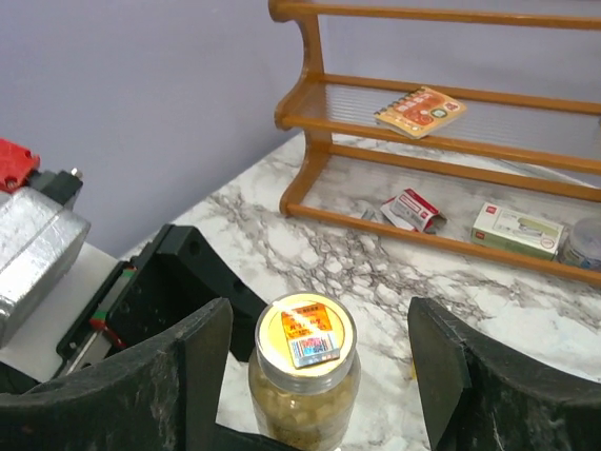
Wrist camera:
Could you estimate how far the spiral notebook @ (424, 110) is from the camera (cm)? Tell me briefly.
54.8 cm or so.
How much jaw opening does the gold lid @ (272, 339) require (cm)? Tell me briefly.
Looks like 3.8 cm.
